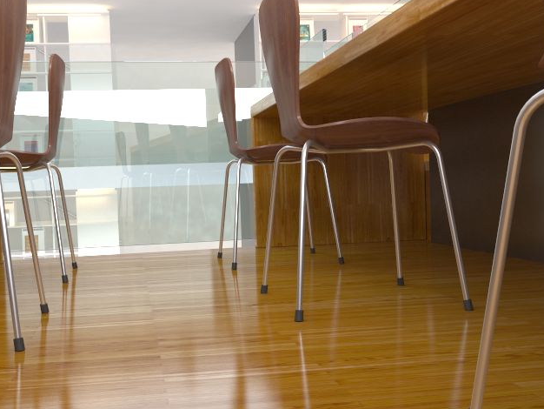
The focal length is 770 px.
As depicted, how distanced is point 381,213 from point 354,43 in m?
1.68

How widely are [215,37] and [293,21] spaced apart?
378 inches

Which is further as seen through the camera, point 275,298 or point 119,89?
point 119,89

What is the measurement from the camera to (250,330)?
146 centimetres

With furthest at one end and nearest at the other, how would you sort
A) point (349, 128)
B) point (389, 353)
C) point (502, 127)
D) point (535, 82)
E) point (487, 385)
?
point (502, 127), point (535, 82), point (349, 128), point (389, 353), point (487, 385)

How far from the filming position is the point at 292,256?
2.88 meters

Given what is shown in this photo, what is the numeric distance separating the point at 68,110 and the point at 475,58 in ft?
6.00

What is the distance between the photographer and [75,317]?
1673 millimetres

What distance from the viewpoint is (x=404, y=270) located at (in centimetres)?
234

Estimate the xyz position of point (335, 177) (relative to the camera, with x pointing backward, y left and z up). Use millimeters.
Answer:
(-3346, -275, 118)

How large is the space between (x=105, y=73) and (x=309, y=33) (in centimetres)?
645

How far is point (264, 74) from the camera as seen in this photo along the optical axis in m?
3.34

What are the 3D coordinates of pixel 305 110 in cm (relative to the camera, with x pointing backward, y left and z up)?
(-309, -13, 37)

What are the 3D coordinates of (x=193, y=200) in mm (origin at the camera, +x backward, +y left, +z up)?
(-3274, 335, 17)

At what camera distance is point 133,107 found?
3200 mm

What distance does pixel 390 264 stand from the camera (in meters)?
2.51

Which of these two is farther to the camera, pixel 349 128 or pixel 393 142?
pixel 393 142

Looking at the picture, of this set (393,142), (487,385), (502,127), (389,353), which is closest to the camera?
(487,385)

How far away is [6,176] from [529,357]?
7.92 ft

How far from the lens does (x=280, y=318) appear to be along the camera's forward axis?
158 cm

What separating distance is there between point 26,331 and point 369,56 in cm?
96

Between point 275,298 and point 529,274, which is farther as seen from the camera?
point 529,274

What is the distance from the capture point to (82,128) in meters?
3.15
